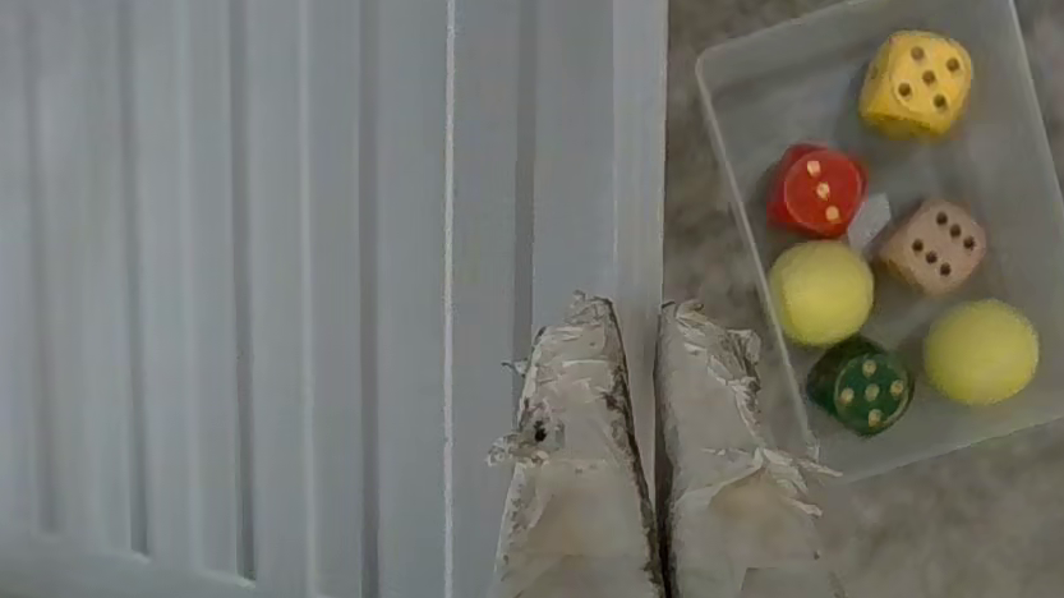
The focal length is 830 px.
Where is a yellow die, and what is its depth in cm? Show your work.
Position in the image: (911, 105)
Edge pixels: (868, 71), (964, 101)
Apparent size = sqrt((964 - 868)**2 + (101 - 71)**2) = 101 px
True size ~ 5.9 cm
Depth = focal length * true size / apparent size = 830 * 5.9 / 101 = 48.5 cm
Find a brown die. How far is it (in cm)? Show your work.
Position in the image: (934, 249)
Edge pixels: (909, 283), (964, 210)
Apparent size = sqrt((964 - 909)**2 + (283 - 210)**2) = 91 px
True size ~ 5.4 cm
Depth = focal length * true size / apparent size = 830 * 5.4 / 91 = 49.3 cm
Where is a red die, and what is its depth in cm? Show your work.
Position in the image: (820, 185)
Edge pixels: (776, 177), (859, 207)
Apparent size = sqrt((859 - 776)**2 + (207 - 177)**2) = 88 px
True size ~ 5.3 cm
Depth = focal length * true size / apparent size = 830 * 5.3 / 88 = 50.0 cm
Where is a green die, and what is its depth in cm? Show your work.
Position in the image: (860, 383)
Edge pixels: (824, 354), (901, 416)
Apparent size = sqrt((901 - 824)**2 + (416 - 354)**2) = 99 px
True size ~ 6.0 cm
Depth = focal length * true size / apparent size = 830 * 6.0 / 99 = 50.3 cm
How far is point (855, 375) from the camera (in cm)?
51.1
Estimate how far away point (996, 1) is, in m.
0.462
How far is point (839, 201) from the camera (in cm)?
49.8
